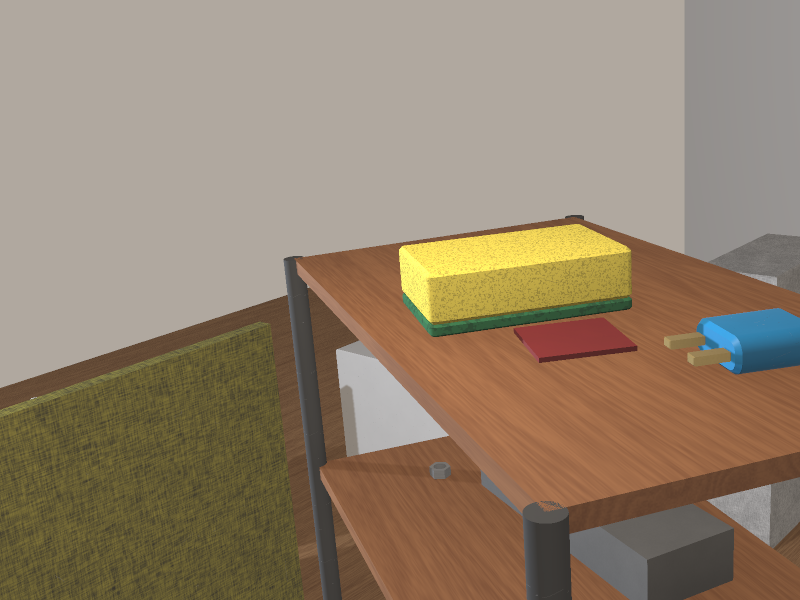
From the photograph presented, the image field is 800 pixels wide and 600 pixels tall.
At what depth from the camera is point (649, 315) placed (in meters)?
0.476

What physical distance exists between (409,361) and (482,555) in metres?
0.179

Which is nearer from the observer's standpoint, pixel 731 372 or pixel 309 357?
pixel 731 372

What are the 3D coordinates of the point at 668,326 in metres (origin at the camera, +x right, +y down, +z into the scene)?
(0.128, 0.013, 0.458)

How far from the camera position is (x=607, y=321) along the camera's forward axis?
464 mm

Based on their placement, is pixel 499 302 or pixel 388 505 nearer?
pixel 499 302

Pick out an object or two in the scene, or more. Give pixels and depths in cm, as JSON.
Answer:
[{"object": "nut", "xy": [440, 470], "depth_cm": 65.9}, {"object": "tile", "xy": [573, 340], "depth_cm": 44.2}]

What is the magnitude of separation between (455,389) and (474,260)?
97mm

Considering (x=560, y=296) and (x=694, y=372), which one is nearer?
(x=694, y=372)

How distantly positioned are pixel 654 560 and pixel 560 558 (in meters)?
0.219

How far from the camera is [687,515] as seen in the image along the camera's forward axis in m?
0.527

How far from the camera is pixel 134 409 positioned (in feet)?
3.330

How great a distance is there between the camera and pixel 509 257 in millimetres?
479

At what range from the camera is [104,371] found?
16.657ft

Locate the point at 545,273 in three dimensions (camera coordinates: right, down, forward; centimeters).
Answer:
(7.2, -1.3, 47.2)

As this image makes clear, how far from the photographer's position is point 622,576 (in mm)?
512

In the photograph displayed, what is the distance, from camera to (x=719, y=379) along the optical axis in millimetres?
389

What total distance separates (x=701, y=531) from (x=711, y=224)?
5508 millimetres
